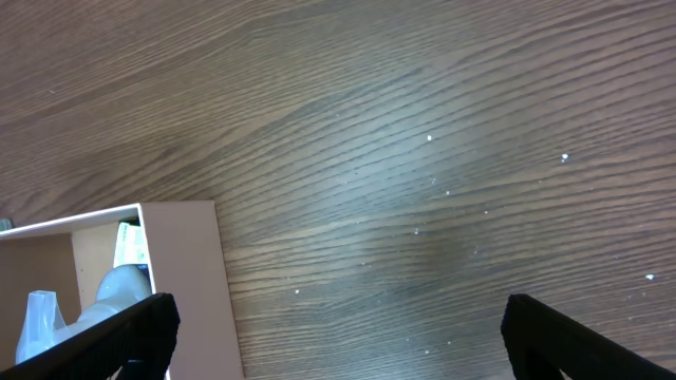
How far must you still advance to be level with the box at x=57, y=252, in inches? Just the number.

9

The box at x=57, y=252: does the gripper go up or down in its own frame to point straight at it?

down

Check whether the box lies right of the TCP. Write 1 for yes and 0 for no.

0

